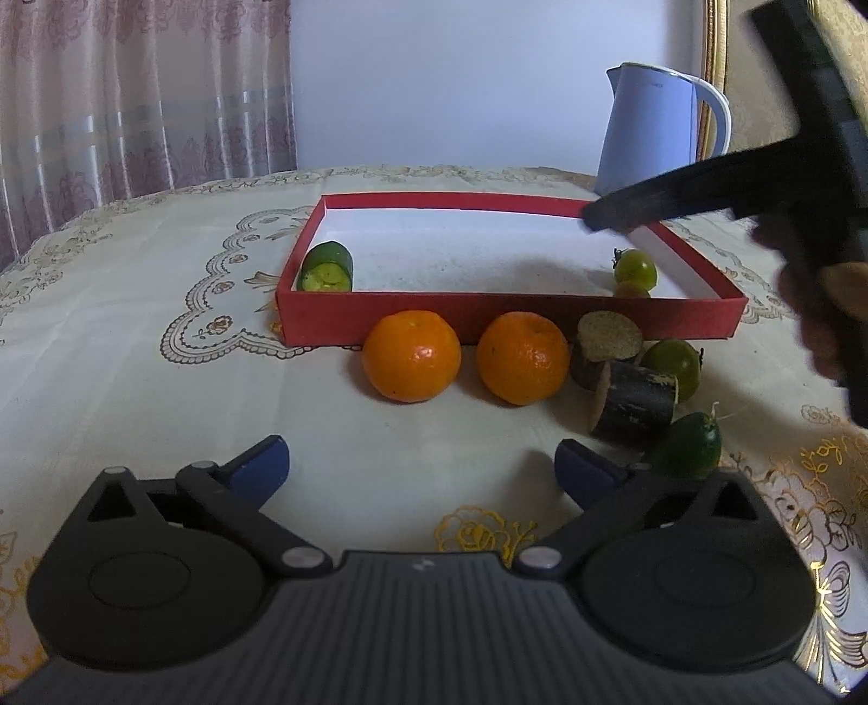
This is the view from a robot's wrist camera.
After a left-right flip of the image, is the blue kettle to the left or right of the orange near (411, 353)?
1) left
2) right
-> 1
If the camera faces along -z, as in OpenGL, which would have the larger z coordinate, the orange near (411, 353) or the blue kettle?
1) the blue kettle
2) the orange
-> 2
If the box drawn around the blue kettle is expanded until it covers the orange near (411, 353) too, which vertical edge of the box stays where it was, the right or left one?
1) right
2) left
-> 1
